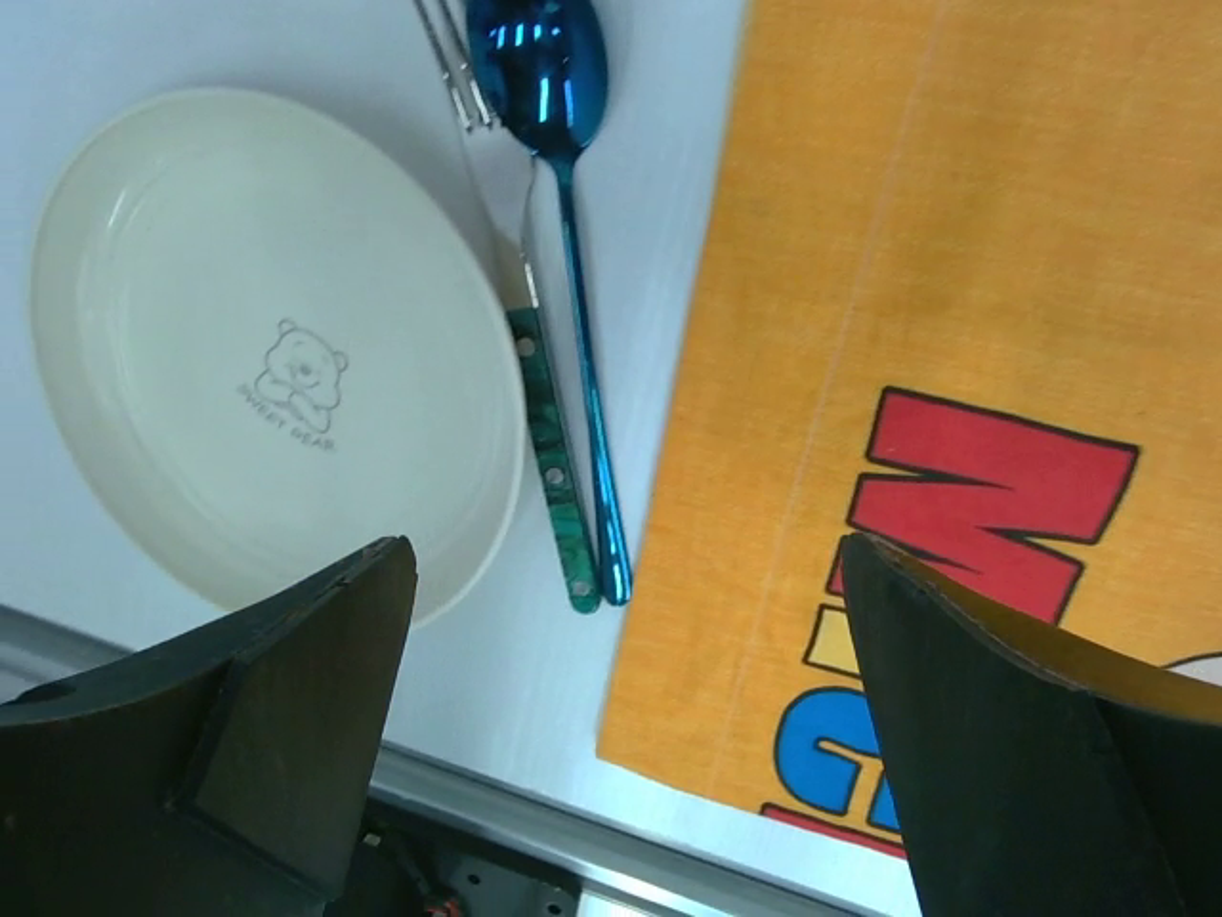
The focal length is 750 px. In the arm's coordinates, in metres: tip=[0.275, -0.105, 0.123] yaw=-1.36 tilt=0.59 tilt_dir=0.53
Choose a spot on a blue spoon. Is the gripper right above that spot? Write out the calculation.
Blue spoon: at (537, 48)
Going straight down, the gripper lands at: (695, 419)
Offset right in the picture ≈ -0.042 m
Offset up in the picture ≈ 0.107 m
Picture right, in the arm's axes = (cos(yaw), sin(yaw)) = (cos(-1.36), sin(-1.36)) = (0.209, -0.978)
Picture up, in the arm's axes = (-sin(yaw), cos(yaw)) = (0.978, 0.209)
Move = offset right * picture right + offset up * picture up = -0.042 * (0.209, -0.978) + 0.107 * (0.978, 0.209) = (0.096, 0.063) m
Target = tip + move = (0.275, -0.105) + (0.096, 0.063) = (0.371, -0.042) m
Distance to move = sqrt(0.096^2 + 0.063^2) = 0.115 m
Lined up (within 0.02 m)? 0.115 >= 0.02, so no
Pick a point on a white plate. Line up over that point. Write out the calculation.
White plate: at (277, 363)
Going straight down, the gripper lands at: (695, 419)
Offset right in the picture ≈ -0.160 m
Offset up in the picture ≈ 0.013 m
Picture right, in the arm's axes = (cos(yaw), sin(yaw)) = (cos(-1.36), sin(-1.36)) = (0.209, -0.978)
Picture up, in the arm's axes = (-sin(yaw), cos(yaw)) = (0.978, 0.209)
Move = offset right * picture right + offset up * picture up = -0.160 * (0.209, -0.978) + 0.013 * (0.978, 0.209) = (-0.021, 0.159) m
Target = tip + move = (0.275, -0.105) + (-0.021, 0.159) = (0.254, 0.054) m
Distance to move = sqrt((-0.021)^2 + 0.159^2) = 0.160 m
Lined up before moving (within 0.02 m)? 0.160 >= 0.02, so no
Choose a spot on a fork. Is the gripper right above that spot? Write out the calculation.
Fork: at (499, 161)
Going straight down, the gripper lands at: (695, 419)
Offset right in the picture ≈ -0.064 m
Offset up in the picture ≈ 0.081 m
Picture right, in the arm's axes = (cos(yaw), sin(yaw)) = (cos(-1.36), sin(-1.36)) = (0.209, -0.978)
Picture up, in the arm's axes = (-sin(yaw), cos(yaw)) = (0.978, 0.209)
Move = offset right * picture right + offset up * picture up = -0.064 * (0.209, -0.978) + 0.081 * (0.978, 0.209) = (0.066, 0.080) m
Target = tip + move = (0.275, -0.105) + (0.066, 0.080) = (0.341, -0.025) m
Distance to move = sqrt(0.066^2 + 0.080^2) = 0.104 m
Lined up (within 0.02 m)? 0.104 >= 0.02, so no
